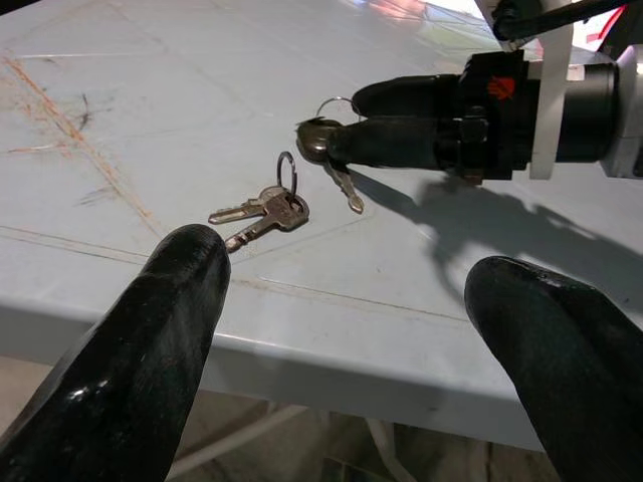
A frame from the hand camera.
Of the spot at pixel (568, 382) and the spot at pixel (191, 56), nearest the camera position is the spot at pixel (568, 382).
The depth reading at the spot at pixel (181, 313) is 2.8 in.
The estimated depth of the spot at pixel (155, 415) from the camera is 2.5 in.
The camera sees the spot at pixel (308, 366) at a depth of 5.9 in.
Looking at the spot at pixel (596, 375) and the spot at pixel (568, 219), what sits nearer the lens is the spot at pixel (596, 375).
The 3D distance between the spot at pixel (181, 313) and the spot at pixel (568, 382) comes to 2.7 in.
